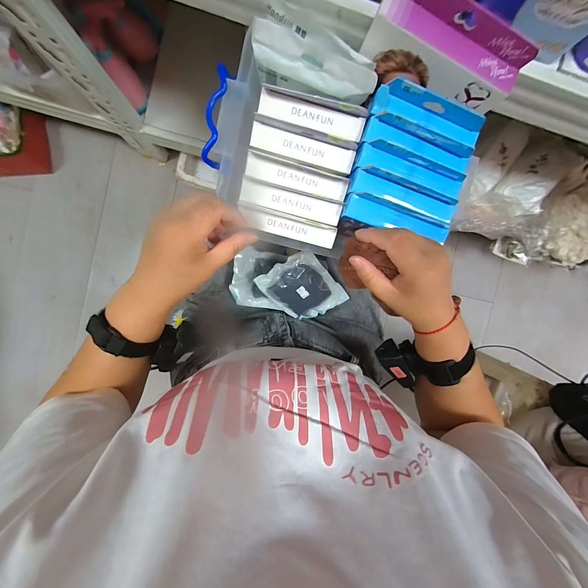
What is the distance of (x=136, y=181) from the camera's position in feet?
2.791

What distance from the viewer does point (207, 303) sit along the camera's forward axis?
44.9cm

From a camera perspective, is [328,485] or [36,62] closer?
[328,485]

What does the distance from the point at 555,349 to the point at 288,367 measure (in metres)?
1.292

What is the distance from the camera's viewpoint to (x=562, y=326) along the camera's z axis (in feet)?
3.310

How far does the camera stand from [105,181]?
83.2 cm

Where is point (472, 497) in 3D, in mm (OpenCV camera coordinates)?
(123, 140, 182)

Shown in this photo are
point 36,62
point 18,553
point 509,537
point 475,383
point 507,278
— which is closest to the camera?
point 18,553

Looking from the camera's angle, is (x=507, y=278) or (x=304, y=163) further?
(x=507, y=278)

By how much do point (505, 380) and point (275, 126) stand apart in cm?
86.6

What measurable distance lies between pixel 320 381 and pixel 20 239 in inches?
42.92

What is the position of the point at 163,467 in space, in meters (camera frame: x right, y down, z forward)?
(-0.079, 0.105, 0.159)

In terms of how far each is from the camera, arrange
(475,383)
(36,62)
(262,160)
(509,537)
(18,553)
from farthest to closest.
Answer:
1. (36,62)
2. (475,383)
3. (262,160)
4. (509,537)
5. (18,553)

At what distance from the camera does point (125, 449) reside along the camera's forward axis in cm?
16.7

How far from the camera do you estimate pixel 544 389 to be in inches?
26.80

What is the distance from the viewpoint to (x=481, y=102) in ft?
0.915

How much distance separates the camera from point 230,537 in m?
0.142

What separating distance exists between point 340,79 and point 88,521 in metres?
0.388

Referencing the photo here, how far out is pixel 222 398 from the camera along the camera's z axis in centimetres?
20.0

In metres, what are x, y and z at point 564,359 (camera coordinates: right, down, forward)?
(1.054, 0.256, 1.022)

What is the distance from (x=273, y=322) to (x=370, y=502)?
277 millimetres

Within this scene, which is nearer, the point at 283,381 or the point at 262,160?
the point at 283,381

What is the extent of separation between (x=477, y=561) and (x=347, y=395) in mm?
117
